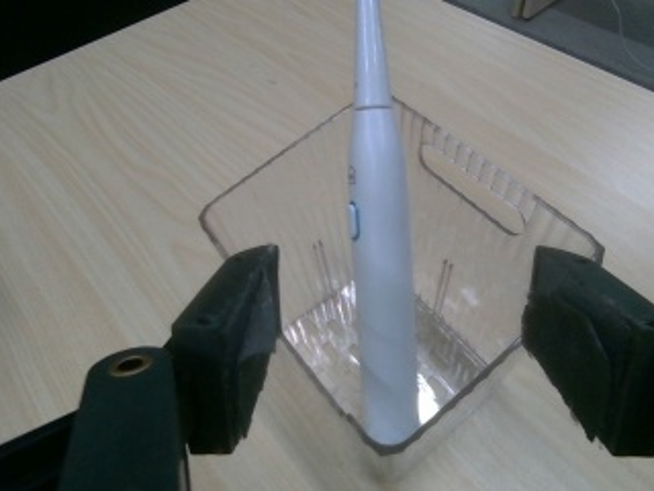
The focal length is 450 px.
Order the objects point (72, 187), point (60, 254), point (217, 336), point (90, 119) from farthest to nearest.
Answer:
point (90, 119) → point (72, 187) → point (60, 254) → point (217, 336)

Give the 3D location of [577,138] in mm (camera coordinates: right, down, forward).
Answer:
(184, -79, 311)

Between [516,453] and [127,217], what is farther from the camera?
[127,217]

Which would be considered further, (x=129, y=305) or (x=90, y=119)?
(x=90, y=119)

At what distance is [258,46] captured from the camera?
41.9 cm

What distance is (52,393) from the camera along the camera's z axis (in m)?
0.245

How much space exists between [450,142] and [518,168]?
0.547 ft

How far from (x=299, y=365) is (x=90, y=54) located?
421mm

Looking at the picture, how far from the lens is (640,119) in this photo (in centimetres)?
31.7

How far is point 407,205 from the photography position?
17.4 cm

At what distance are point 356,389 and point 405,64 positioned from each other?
0.934ft

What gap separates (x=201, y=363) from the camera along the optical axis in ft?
0.229

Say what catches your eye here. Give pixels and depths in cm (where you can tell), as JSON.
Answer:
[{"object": "white electric toothbrush", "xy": [377, 246], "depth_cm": 17.1}, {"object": "clear plastic box", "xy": [473, 199]}]

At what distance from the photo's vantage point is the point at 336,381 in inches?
9.00

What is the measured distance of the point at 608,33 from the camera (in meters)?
1.571

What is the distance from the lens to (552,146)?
0.309m

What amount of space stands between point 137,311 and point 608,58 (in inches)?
70.61

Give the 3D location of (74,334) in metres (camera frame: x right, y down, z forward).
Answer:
(-0.143, 0.051, 0.264)
